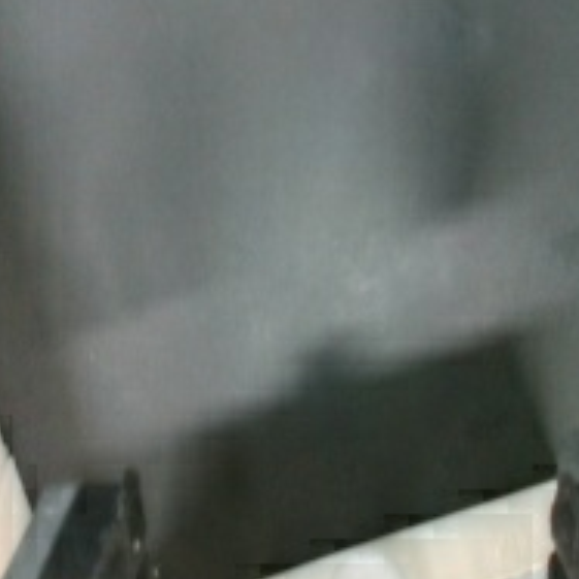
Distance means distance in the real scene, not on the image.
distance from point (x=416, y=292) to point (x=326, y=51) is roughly 36 millimeters
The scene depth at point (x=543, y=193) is 96 millimeters.
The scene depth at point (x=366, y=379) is 108 millimeters.
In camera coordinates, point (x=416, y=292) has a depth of 101 millimeters.
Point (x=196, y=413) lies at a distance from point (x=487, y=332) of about 64 millimeters.
